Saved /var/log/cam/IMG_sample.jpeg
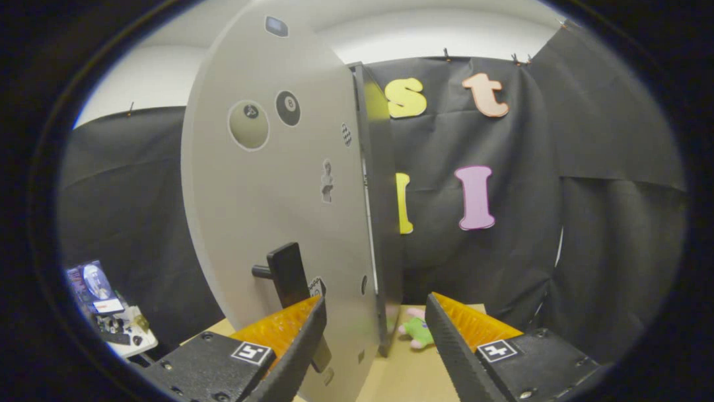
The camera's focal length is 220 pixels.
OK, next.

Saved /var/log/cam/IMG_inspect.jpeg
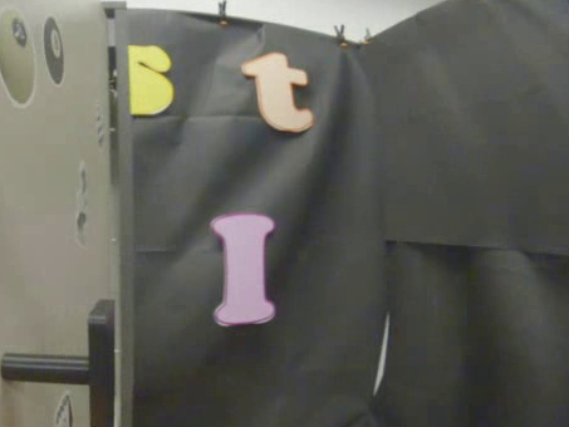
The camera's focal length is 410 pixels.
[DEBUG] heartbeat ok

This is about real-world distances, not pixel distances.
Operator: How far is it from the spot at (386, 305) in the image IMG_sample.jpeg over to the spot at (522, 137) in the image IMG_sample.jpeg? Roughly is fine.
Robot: I get 37 inches.
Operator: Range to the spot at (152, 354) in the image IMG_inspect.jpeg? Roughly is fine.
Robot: Somewhere near 35 inches.
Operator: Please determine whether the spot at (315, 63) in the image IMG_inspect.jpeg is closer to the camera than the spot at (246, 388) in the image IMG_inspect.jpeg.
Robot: No.
